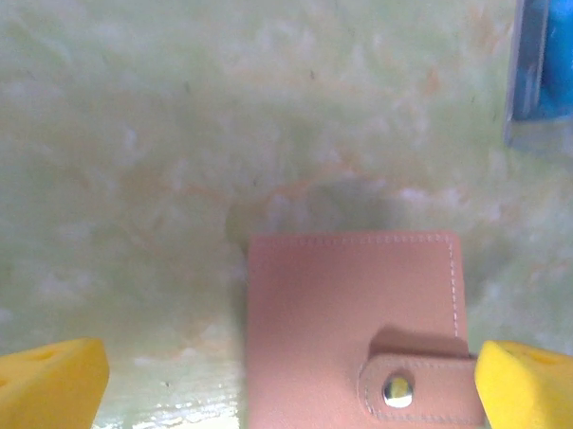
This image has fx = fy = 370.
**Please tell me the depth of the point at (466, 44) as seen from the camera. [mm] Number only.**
192

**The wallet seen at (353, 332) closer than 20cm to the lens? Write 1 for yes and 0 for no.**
1

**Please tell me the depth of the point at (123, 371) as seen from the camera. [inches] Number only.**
5.0

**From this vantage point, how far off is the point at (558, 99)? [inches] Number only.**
7.3

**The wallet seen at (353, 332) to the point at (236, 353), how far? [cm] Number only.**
4.6

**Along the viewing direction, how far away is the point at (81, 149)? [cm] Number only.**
12.5

